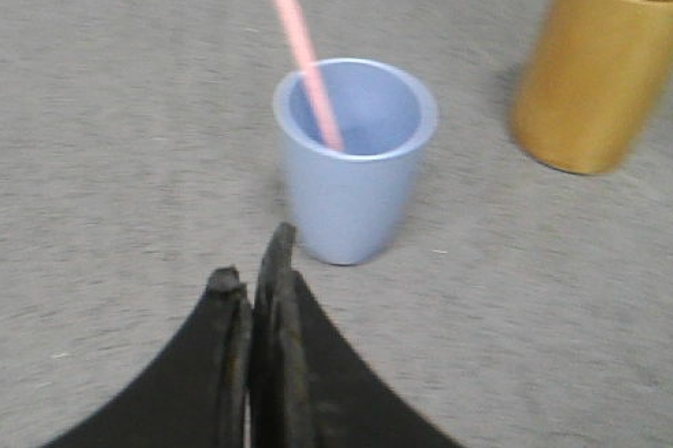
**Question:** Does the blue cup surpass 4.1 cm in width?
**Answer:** Yes.

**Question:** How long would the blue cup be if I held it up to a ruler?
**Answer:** 11.2 cm.

